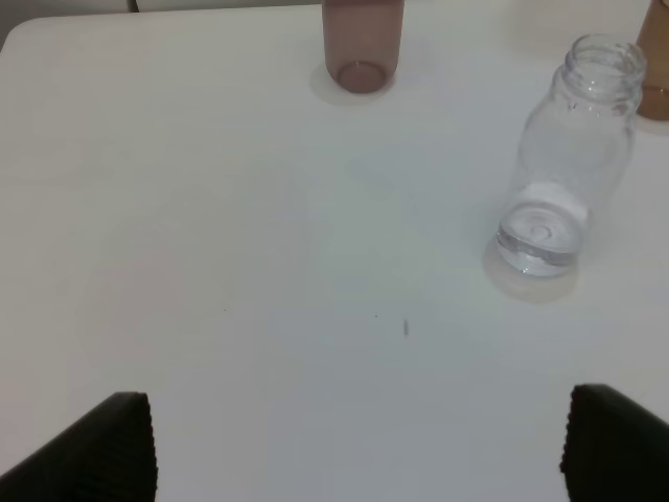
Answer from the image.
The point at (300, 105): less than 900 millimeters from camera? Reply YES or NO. YES
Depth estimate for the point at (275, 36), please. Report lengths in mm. That's 562 millimeters.
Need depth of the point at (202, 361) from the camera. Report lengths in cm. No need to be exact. 36 centimeters, roughly.
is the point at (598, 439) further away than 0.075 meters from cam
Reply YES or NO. YES
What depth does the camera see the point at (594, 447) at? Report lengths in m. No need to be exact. About 0.10 meters from the camera.
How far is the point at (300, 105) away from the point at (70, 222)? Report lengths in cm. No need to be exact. Just about 19 centimeters.
